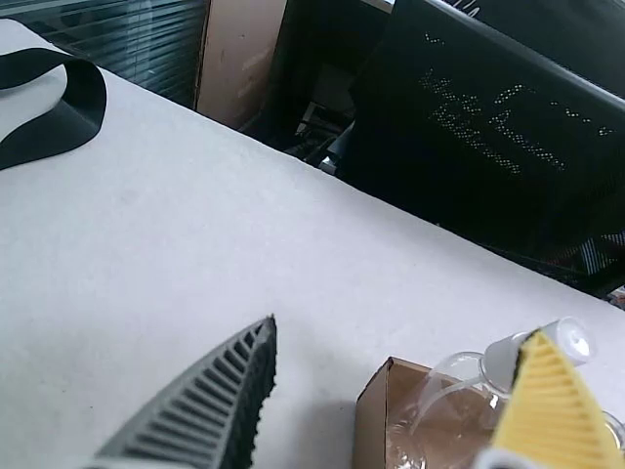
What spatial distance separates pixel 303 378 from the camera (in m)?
0.30

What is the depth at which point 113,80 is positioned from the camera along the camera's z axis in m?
0.51

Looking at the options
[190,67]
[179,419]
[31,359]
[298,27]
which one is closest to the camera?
[179,419]

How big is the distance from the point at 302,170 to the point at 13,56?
0.31 meters

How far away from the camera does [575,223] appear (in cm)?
59.2

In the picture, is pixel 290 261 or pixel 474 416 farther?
pixel 290 261

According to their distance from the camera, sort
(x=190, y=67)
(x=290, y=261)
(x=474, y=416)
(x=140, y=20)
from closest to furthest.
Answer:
(x=474, y=416), (x=290, y=261), (x=140, y=20), (x=190, y=67)

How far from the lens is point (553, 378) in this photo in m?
0.10

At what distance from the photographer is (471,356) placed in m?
0.21

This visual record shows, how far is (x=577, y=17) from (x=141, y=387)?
0.78 meters

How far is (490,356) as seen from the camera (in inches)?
7.87

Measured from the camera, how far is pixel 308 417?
283 millimetres

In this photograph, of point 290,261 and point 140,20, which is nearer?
point 290,261

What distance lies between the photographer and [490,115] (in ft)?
1.72

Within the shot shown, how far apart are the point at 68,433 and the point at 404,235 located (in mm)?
342

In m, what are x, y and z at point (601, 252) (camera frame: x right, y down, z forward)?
(0.418, 0.024, 0.641)

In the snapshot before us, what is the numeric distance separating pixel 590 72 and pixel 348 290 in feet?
1.89

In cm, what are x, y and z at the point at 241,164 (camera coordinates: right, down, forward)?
(-7.6, -7.6, 46.7)

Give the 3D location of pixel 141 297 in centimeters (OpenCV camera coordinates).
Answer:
(-12.0, 4.3, 30.9)

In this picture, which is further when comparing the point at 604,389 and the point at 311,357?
the point at 604,389

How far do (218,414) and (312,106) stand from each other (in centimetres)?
193.5

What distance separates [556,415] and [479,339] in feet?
1.03

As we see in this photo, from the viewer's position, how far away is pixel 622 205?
54.6 cm
